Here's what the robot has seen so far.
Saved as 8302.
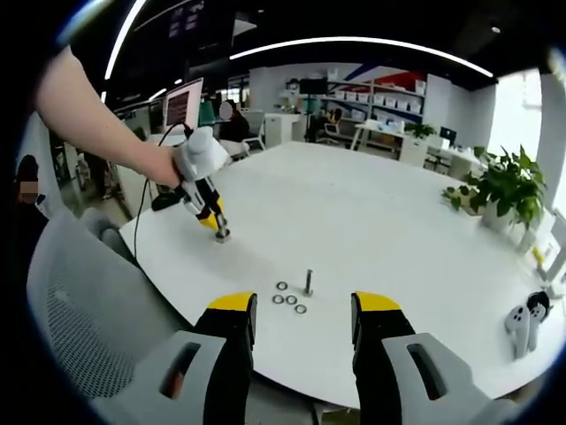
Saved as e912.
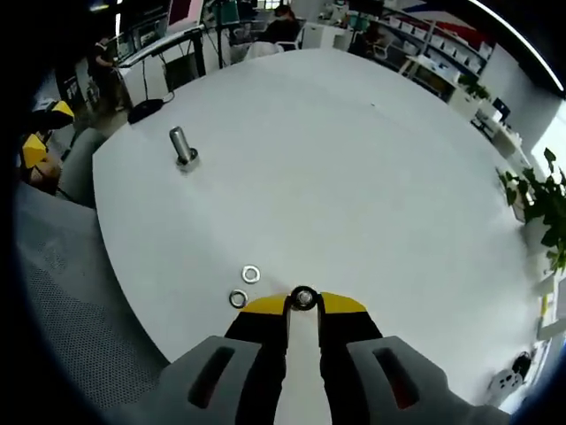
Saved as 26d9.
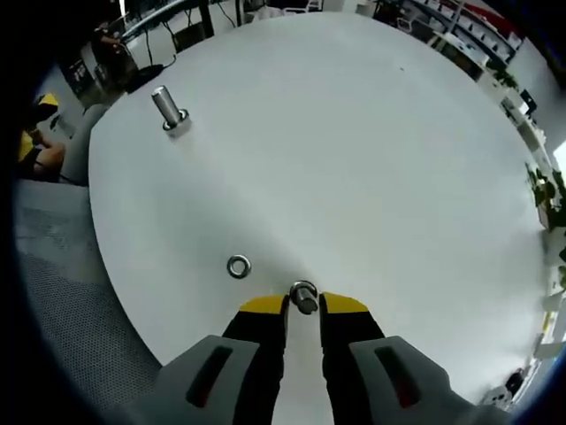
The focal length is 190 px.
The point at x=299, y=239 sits 15.0 centimeters from the camera.
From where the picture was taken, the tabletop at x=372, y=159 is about 17.6 centimeters away.
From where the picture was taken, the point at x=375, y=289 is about 13.7 centimeters away.
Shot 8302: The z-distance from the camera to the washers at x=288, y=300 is 28.2 centimeters.
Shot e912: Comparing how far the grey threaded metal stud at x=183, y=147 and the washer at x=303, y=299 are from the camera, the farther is the grey threaded metal stud.
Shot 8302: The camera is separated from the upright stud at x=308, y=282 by 27.2 centimeters.
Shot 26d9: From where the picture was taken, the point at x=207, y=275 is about 13.8 centimeters away.
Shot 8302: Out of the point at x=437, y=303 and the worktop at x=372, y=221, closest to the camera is the point at x=437, y=303.
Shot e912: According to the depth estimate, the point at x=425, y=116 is 41.3 centimeters from the camera.
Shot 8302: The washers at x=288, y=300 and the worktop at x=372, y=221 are 30.8 centimeters apart.
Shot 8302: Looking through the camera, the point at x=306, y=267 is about 34.2 centimeters away.
